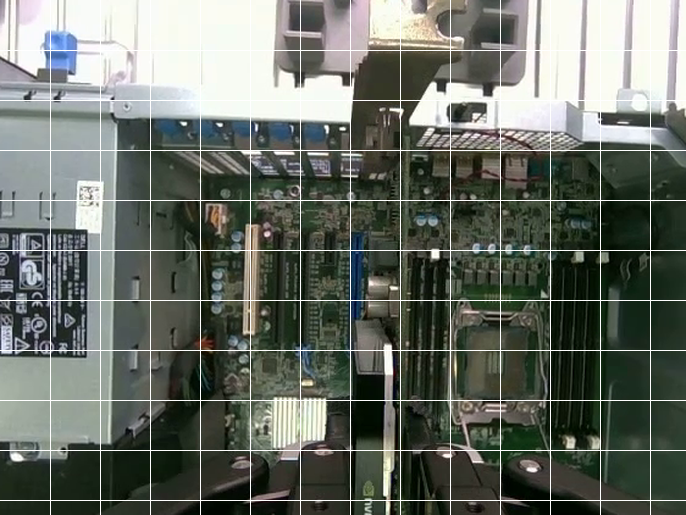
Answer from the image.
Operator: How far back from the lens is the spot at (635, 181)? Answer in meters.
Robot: 0.309
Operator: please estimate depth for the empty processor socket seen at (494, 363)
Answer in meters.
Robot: 0.383
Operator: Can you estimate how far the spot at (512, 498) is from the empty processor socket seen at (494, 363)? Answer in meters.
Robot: 0.302
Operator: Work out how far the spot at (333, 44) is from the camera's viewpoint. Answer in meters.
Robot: 0.399
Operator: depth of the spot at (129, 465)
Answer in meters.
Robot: 0.250
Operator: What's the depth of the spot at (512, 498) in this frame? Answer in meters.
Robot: 0.096
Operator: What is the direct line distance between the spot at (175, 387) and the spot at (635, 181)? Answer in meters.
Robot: 0.331
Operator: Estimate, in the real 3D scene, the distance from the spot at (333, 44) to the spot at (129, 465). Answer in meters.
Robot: 0.339
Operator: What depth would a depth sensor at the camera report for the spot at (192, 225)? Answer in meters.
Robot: 0.324
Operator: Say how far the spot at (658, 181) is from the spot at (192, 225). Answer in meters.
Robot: 0.302
